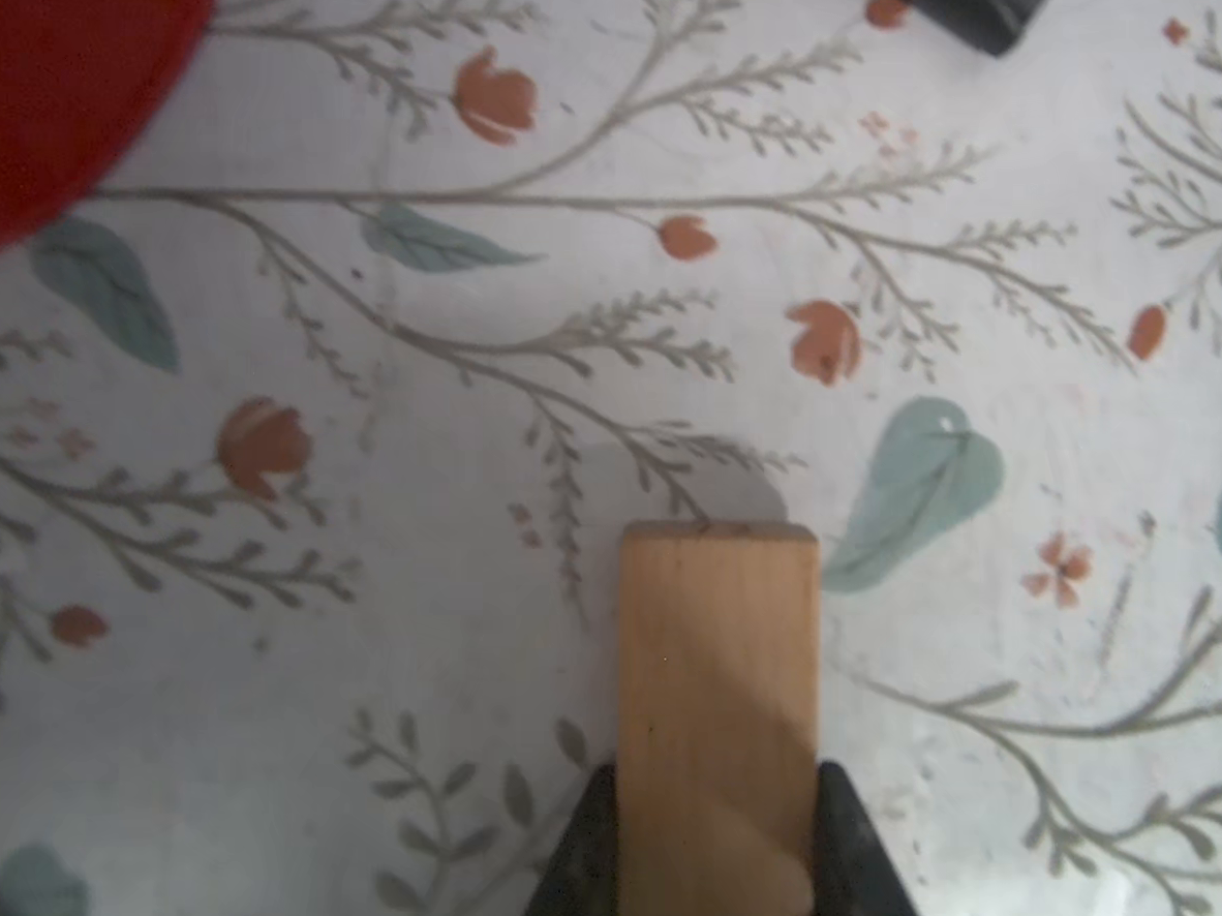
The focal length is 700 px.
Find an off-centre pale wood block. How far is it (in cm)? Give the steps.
Location: (718, 586)
Edge pixels: (617, 775), (816, 778)
Size in the image = √((816 − 617)² + (778 − 775)²) = 199 px
True size ≈ 2.4 cm
Depth = focal length × true size / size in the image = 700 × 2.4 / 199 = 8.4 cm
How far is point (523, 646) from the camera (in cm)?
9.7
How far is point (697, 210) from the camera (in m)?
0.10
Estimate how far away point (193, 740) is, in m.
0.09
